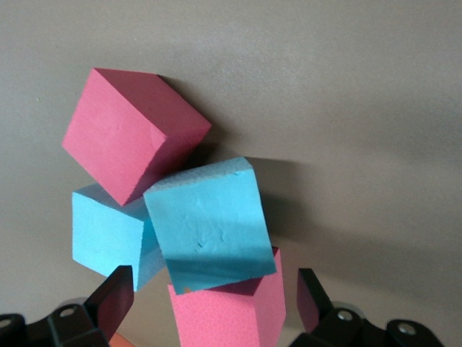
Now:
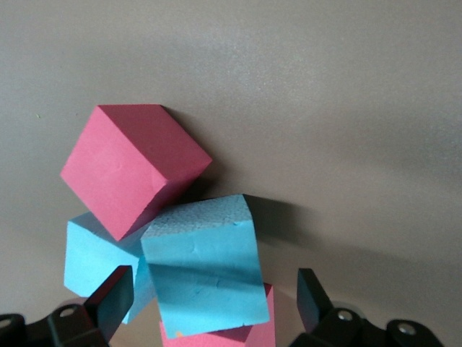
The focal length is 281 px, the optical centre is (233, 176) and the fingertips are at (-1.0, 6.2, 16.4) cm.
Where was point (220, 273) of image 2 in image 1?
[223, 224]
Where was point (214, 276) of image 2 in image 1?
[217, 228]
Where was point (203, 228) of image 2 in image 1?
[204, 180]
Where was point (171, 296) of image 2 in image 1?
[177, 250]
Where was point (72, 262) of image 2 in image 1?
[79, 233]
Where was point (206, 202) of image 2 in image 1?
[207, 166]
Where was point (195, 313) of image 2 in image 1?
[202, 267]
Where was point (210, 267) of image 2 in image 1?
[213, 219]
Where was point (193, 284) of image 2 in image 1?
[197, 237]
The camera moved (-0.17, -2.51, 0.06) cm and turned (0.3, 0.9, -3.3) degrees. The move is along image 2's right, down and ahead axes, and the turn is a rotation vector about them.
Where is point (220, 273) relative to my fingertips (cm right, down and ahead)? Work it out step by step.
In image 1: (223, 224)
Lens distortion: small
Corrected for the turn = (223, 224) rotated by (-0.3, -0.9, 3.3) degrees = (216, 225)
Parallax in y = 225 - 273 = -48 px
Pixels from centre = 225 - 176 = 49 px
Depth = (focal length * move down - pixels from centre * move ahead) / parallax = (281 * (-2.51) - 49 * 0.06) / (-48) = (-705.31 - 2.94) / (-48) = -708.25 / (-48) = 14.8 cm
Right of the camera = (x - centre x) * depth / focal length = (220 - 233) * 14.8 / 281 = -0.7 cm
Down from the camera = (y - centre y) * depth / focal length = (273 - 176) * 14.8 / 281 = 5.1 cm
Offset = (right, down, depth) - fingertips = (-0.7, 5.1, 14.8) - (-1.0, 6.2, 16.4) = (0.3, -1.1, -1.6) cm
Is that point where the fingertips would close? maybe
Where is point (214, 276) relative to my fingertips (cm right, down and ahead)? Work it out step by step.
In image 1: (217, 228)
Lens distortion: small
Corrected for the turn = (217, 228) rotated by (-0.3, -0.9, 3.3) degrees = (210, 228)
Parallax in y = 228 - 276 = -48 px
Pixels from centre = 228 - 176 = 52 px
Depth = (focal length * move down - pixels from centre * move ahead) / parallax = (281 * (-2.51) - 52 * 0.06) / (-48) = (-705.31 - 3.12) / (-48) = -708.43 / (-48) = 14.8 cm
Right of the camera = (x - centre x) * depth / focal length = (214 - 233) * 14.8 / 281 = -1.0 cm
Down from the camera = (y - centre y) * depth / focal length = (276 - 176) * 14.8 / 281 = 5.3 cm
Offset = (right, down, depth) - fingertips = (-1.0, 5.3, 14.8) - (-1.0, 6.2, 16.4) = (0.0, -0.9, -1.6) cm
Is that point where the fingertips would close? maybe
